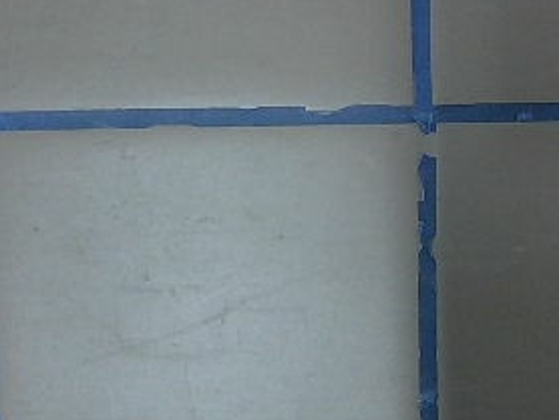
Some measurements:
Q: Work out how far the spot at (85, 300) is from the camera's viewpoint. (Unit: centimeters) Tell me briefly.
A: That's 52.9 cm.
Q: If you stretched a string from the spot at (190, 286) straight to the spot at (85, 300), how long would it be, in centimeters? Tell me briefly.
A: About 5.7 cm, straight-line.
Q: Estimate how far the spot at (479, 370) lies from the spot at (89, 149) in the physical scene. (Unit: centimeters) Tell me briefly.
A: Roughly 24.2 cm.
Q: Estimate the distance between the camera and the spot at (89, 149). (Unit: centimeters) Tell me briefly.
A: Close to 51.3 cm.
